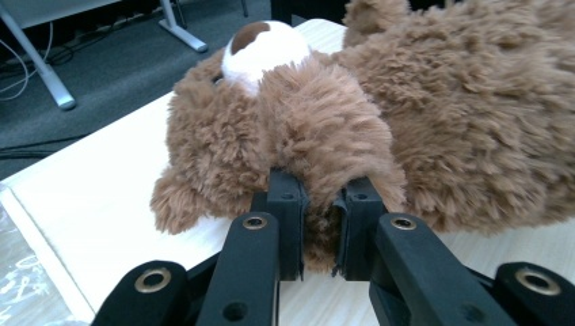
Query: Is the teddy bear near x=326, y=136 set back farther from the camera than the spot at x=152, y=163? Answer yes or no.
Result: no
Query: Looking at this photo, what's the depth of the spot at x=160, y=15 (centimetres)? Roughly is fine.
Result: Its depth is about 209 centimetres.
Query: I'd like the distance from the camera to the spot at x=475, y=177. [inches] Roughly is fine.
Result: It's about 5 inches away.
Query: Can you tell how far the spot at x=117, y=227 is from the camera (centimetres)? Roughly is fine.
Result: Its depth is about 27 centimetres.
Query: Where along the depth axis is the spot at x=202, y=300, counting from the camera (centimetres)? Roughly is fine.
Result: It's about 6 centimetres away.
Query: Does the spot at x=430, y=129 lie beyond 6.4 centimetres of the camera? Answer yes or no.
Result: yes
